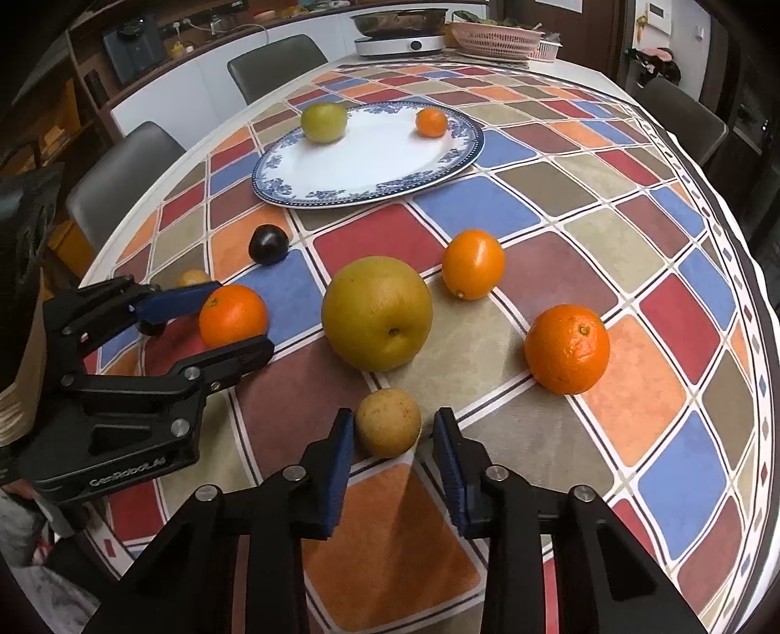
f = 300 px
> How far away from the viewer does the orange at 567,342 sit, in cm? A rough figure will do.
11 cm
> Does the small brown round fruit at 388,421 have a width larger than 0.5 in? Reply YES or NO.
YES
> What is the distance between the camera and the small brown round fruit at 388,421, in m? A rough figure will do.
0.11 m
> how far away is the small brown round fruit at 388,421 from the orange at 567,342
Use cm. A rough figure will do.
8 cm
